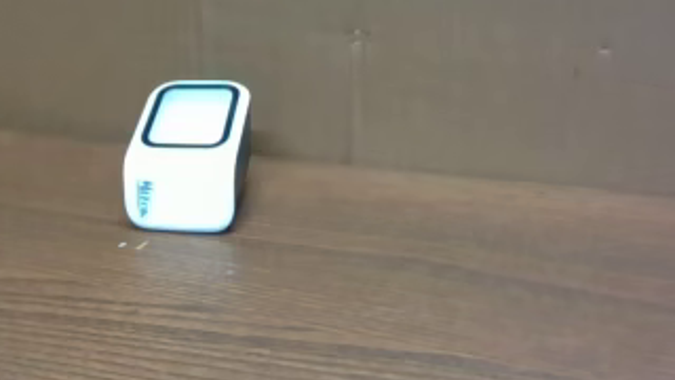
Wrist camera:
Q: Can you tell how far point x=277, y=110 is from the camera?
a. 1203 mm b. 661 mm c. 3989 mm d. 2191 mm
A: b
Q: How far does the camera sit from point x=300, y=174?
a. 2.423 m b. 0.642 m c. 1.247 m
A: b
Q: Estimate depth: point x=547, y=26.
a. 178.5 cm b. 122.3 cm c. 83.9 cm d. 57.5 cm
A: d
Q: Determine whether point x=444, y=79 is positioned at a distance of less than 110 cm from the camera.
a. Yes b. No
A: a
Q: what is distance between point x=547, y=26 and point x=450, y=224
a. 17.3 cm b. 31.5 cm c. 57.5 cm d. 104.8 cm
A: a
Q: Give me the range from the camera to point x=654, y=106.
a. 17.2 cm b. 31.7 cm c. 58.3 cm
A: c
